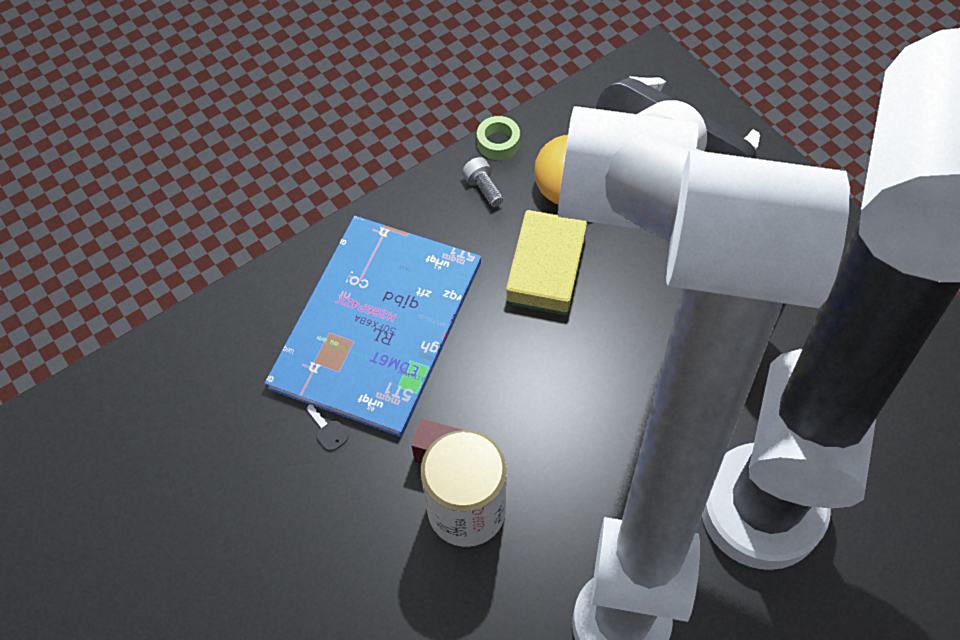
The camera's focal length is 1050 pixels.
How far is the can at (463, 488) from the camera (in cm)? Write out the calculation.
Actual size: about 7.0 cm
Edges: (423, 488), (505, 488)
Apparent size = 505 - 423 = 82 px
Depth = focal length * actual size / apparent size = 1050 * 7.0 / 82 = 89.6 cm
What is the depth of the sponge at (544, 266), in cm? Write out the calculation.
Actual size: about 10.7 cm
Edges: (535, 309), (556, 215)
Apparent size = sqrt((556 - 535)^2 + (309 - 215)^2) = 96 px
Depth = focal length * actual size / apparent size = 1050 * 10.7 / 96 = 117.0 cm
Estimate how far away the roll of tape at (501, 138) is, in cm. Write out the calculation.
Actual size: about 4.8 cm
Edges: (477, 138), (519, 138)
Apparent size = 519 - 477 = 42 px
Depth = focal length * actual size / apparent size = 1050 * 4.8 / 42 = 120.0 cm
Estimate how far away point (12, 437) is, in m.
1.042
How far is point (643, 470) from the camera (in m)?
0.655
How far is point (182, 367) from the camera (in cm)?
107.7
